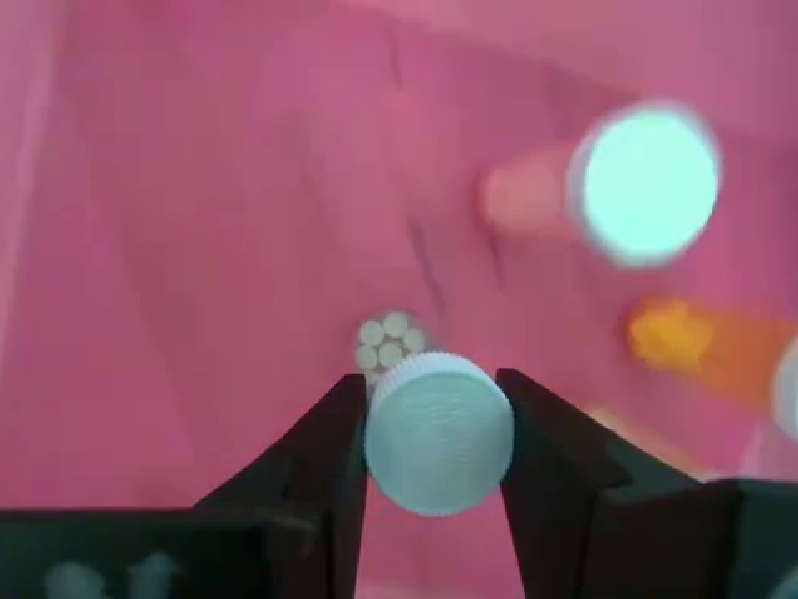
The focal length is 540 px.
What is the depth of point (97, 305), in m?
0.15
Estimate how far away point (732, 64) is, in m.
0.16
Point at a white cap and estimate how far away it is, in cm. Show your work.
Location: (644, 180)
Opposite edges: (566, 186), (719, 186)
Apparent size = 719 - 566 = 153 px
Real size: about 2.8 cm
Depth = focal length * real size / apparent size = 540 * 2.8 / 153 = 9.9 cm
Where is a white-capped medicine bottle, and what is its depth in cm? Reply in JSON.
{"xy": [439, 436], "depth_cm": 9.1}
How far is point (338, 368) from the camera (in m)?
0.16
